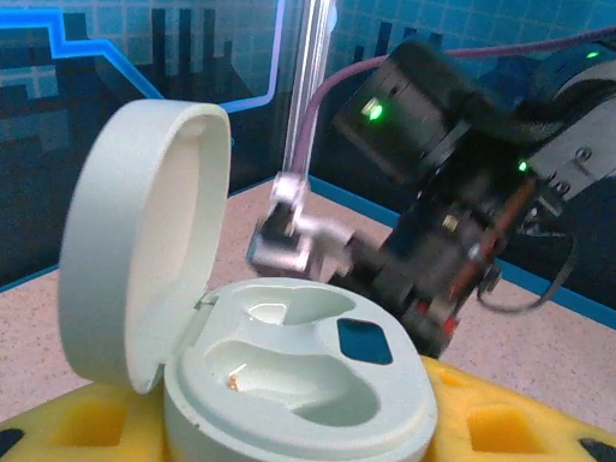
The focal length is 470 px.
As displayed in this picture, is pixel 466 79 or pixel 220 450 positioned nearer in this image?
pixel 220 450

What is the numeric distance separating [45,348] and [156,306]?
472 millimetres

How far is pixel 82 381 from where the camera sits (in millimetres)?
440

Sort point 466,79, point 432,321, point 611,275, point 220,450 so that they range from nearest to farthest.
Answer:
point 220,450, point 432,321, point 466,79, point 611,275

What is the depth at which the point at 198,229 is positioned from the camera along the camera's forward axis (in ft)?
0.31

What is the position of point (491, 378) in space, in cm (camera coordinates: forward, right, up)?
(52.1, 20.0, -16.1)

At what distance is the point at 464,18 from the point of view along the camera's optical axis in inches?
26.13

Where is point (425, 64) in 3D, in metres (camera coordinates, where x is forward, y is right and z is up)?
(0.248, 0.063, 0.089)

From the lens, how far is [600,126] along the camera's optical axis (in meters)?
0.21

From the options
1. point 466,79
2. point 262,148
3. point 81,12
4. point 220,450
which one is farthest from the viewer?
point 262,148

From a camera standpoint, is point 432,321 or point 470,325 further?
point 470,325

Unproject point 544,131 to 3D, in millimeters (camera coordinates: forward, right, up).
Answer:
(230, 116, 49)

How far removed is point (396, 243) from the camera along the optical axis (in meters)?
0.26

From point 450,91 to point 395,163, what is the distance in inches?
1.90

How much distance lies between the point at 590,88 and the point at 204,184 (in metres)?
0.21

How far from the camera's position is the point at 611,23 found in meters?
0.57

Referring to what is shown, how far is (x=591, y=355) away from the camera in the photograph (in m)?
0.58

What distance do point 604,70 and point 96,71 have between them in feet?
1.68

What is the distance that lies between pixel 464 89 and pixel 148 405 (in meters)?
0.23

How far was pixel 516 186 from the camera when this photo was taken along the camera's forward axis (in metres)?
0.26

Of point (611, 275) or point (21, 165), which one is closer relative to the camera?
point (21, 165)

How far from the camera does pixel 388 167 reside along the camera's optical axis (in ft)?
0.90

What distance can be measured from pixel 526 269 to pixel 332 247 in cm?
56.9
